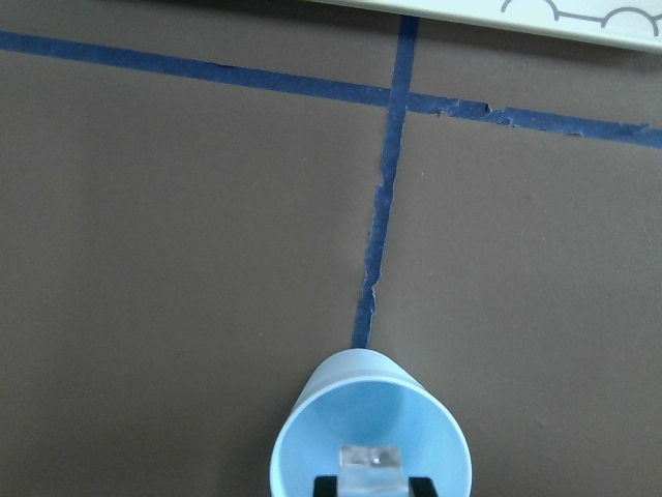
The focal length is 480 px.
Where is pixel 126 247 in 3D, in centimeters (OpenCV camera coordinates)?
(-11.2, 0.1, 26.0)

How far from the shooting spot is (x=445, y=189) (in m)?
0.258

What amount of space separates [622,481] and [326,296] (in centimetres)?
19.5

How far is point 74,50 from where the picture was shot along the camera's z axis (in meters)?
0.255

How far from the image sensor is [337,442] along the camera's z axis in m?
0.250

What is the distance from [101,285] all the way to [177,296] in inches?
1.64

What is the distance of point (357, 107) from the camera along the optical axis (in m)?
0.256

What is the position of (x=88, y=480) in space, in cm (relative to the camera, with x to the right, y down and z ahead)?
(-13.6, 13.0, 26.5)

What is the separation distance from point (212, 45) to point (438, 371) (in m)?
0.214

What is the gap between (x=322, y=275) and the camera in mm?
260

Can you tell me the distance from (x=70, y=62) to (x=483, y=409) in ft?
0.958

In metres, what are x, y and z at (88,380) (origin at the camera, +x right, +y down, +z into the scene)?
(-0.134, 0.073, 0.263)

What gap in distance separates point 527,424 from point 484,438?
25mm

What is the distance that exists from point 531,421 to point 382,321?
0.099 meters

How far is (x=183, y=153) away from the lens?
25.7 cm

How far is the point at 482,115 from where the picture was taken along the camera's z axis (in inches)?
10.08

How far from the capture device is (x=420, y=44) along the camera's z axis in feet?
0.835

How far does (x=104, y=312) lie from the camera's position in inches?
10.29
